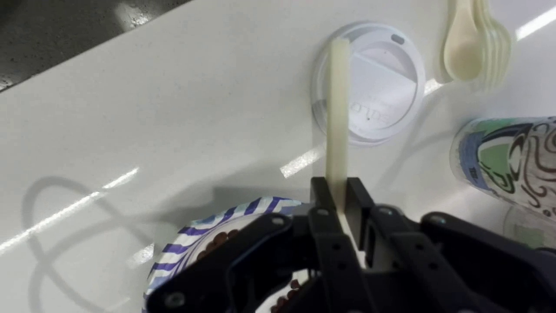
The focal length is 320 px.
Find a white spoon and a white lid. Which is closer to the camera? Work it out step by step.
White spoon: pixel (464, 44), depth ≈ 24.7 cm
White lid: pixel (387, 70), depth ≈ 22.3 cm
Comparison: 22.3 < 24.7
Closer to the camera: white lid
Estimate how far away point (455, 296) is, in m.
0.075
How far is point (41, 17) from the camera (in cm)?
86.2
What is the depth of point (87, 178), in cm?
20.0
